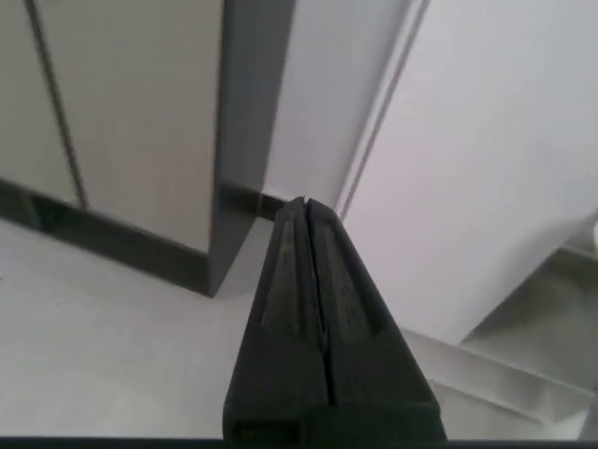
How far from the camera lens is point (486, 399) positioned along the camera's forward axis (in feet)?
2.66

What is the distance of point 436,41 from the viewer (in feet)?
1.36

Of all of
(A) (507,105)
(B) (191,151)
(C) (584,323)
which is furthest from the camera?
(C) (584,323)

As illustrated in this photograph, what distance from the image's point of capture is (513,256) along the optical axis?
55.8 cm

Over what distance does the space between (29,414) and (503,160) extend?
80.5 centimetres

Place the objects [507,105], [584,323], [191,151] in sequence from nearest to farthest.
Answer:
[507,105] < [191,151] < [584,323]

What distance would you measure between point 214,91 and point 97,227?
1.772 feet

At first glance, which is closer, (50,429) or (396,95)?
(396,95)

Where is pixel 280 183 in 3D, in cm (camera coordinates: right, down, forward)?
(-4.4, -9.6, 97.2)

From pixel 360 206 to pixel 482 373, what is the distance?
1.662ft

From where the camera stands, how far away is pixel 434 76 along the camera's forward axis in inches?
17.13

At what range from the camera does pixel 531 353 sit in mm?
742

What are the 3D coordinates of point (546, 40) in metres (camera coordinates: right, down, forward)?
(0.227, -0.169, 0.388)

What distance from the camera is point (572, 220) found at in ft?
1.64

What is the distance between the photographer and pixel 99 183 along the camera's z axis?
698mm

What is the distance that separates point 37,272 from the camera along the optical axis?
31.94 inches

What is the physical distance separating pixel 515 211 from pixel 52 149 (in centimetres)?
71.1

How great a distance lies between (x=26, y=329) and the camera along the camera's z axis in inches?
28.81

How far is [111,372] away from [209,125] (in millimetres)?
485

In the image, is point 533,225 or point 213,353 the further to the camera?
point 213,353

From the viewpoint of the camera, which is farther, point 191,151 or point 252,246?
point 252,246

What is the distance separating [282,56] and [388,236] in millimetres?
389

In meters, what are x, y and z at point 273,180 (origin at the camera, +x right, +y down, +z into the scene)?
(-0.062, -0.105, 0.972)
